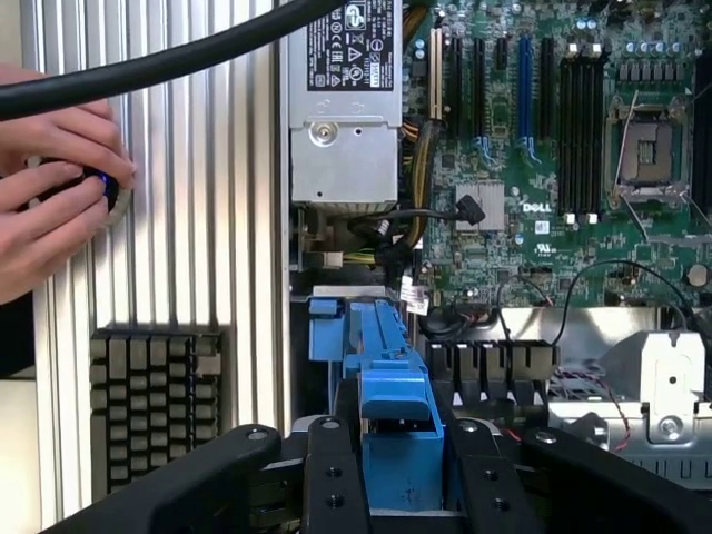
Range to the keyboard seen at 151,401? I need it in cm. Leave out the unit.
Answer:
40.4
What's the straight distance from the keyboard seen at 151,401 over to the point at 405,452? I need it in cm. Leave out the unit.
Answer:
36.5
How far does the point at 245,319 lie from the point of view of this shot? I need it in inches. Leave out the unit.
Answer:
17.0
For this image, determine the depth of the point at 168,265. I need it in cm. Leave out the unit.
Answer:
43.5
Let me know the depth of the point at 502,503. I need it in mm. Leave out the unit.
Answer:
78
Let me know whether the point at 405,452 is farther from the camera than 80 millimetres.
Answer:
Yes
